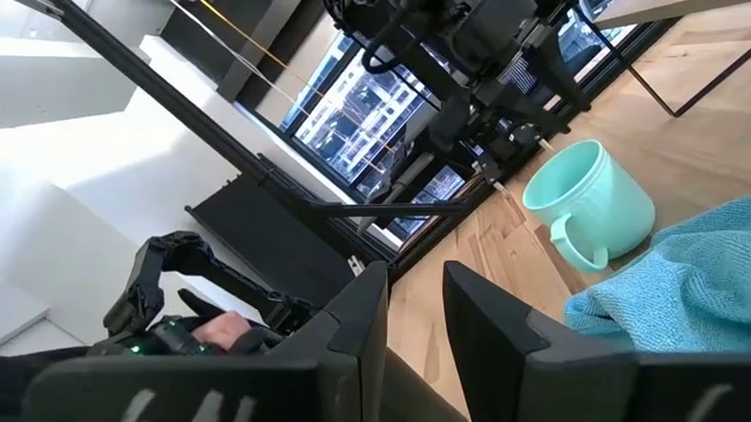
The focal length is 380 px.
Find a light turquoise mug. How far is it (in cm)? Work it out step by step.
Location: (584, 198)
Opposite edges: (551, 241), (625, 173)
Size in pixels = √((625 − 551)² + (241 − 173)²) = 100 px
Actual size ≈ 8.9 cm
Depth = focal length × actual size / size in pixels = 380 × 8.9 / 100 = 33.8 cm
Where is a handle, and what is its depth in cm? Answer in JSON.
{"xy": [559, 235], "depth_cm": 33.8}
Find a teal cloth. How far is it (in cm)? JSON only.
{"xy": [669, 305], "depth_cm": 21.5}
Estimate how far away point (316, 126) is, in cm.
361.7
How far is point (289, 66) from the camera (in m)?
3.509
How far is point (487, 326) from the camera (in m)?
0.072
